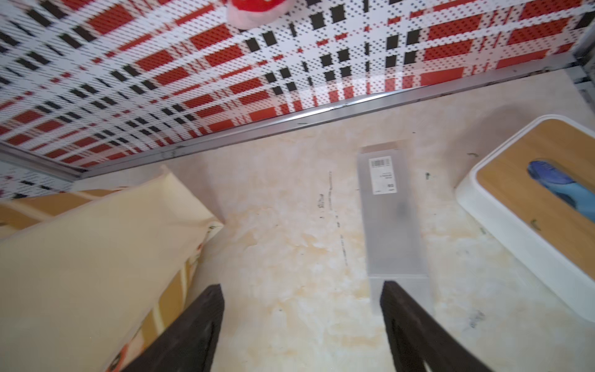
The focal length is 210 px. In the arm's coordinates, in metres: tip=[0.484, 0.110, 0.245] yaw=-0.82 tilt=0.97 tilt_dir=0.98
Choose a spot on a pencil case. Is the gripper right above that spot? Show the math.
Pencil case: pixel (390, 219)
Where the gripper would land: (352, 299)
Error right in the picture ≈ 0.065 m
Error up in the picture ≈ 0.097 m
Picture right, in the arm's axes = (cos(yaw), sin(yaw)) = (cos(-0.82), sin(-0.82)) = (0.682, -0.731)
Picture up, in the arm's axes = (-sin(yaw), cos(yaw)) = (0.731, 0.682)
Move = error right × picture right + error up × picture up = 0.065 × (0.682, -0.731) + 0.097 × (0.731, 0.682) = (0.115, 0.019) m
Goal = tip + move = (0.484, 0.110) + (0.115, 0.019) = (0.599, 0.129) m
Distance to move = √(0.115² + 0.019²) = 0.117 m
Lined up (within 0.02 m)? 0.117 ≥ 0.02, so no
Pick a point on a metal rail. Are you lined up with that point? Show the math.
Metal rail: pixel (289, 126)
Where the gripper would land: (352, 299)
Error right in the picture ≈ -0.097 m
Error up in the picture ≈ 0.301 m
Picture right, in the arm's axes = (cos(yaw), sin(yaw)) = (cos(-0.82), sin(-0.82)) = (0.682, -0.731)
Picture up, in the arm's axes = (-sin(yaw), cos(yaw)) = (0.731, 0.682)
Move = error right × picture right + error up × picture up = -0.097 × (0.682, -0.731) + 0.301 × (0.731, 0.682) = (0.154, 0.276) m
Goal = tip + move = (0.484, 0.110) + (0.154, 0.276) = (0.638, 0.386) m
Distance to move = √(0.154² + 0.276²) = 0.316 m
Lined up (within 0.02 m)? 0.316 ≥ 0.02, so no
